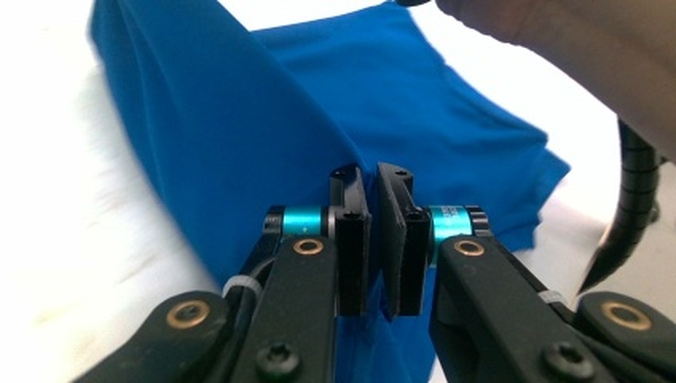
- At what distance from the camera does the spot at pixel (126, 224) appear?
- Approximately 0.144 metres.
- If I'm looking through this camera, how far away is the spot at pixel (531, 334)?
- Approximately 0.052 metres.
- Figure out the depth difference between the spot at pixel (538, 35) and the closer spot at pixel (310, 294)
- Approximately 0.085 metres.
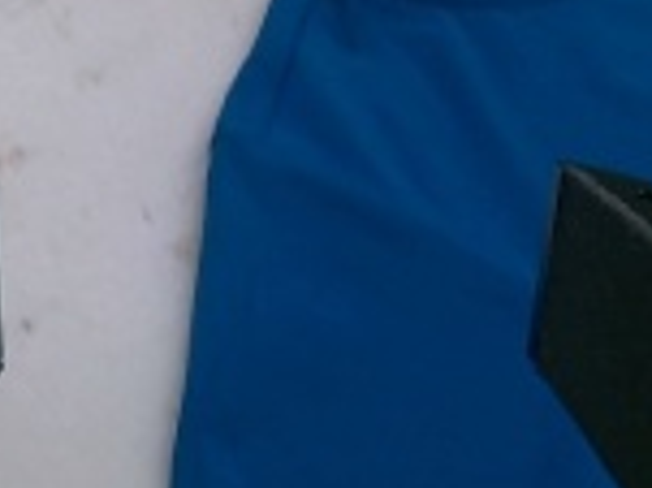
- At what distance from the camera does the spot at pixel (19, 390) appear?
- Approximately 0.172 metres.
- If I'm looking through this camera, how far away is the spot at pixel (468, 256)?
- Approximately 0.216 metres.
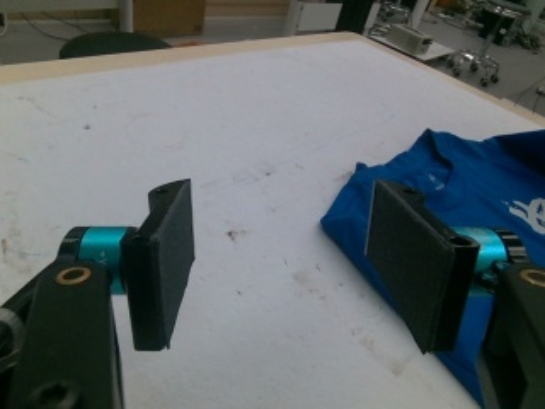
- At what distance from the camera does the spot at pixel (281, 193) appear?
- Approximately 0.282 metres.
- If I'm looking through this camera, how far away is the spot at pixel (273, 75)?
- Approximately 0.447 metres.
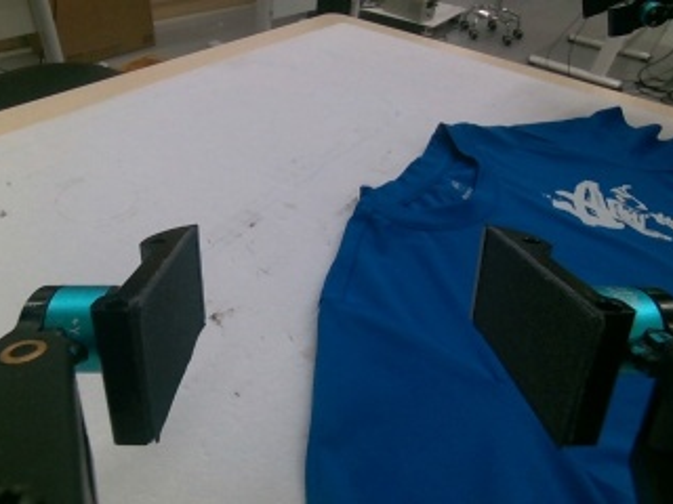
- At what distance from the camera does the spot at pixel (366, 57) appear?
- Approximately 0.531 metres.
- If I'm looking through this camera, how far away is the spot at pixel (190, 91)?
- Approximately 0.411 metres.
